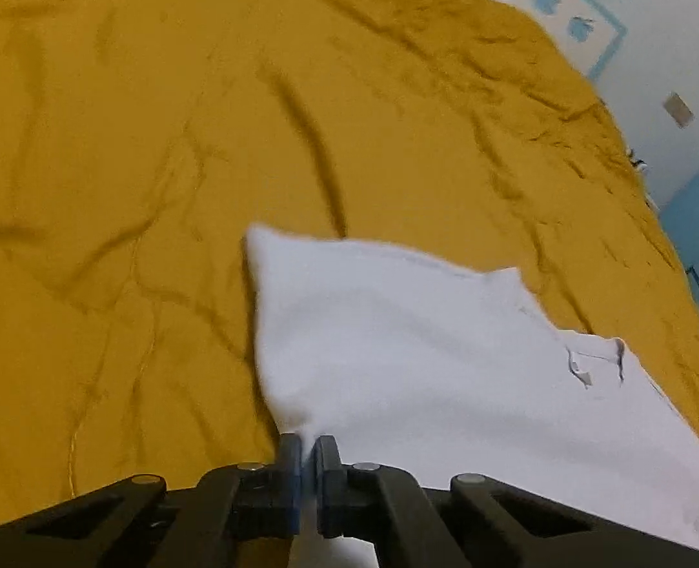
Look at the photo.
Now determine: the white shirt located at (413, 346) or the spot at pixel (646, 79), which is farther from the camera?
I'd go with the spot at pixel (646, 79).
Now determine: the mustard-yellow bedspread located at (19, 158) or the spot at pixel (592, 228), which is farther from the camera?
I'd go with the spot at pixel (592, 228).
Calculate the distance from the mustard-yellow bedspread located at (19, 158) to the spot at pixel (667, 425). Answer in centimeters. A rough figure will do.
~56 cm
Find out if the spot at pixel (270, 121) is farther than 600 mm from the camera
Nope.
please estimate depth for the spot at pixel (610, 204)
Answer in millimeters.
Approximately 838 mm.
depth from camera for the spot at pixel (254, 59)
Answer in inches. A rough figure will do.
Roughly 16 in from the viewpoint.
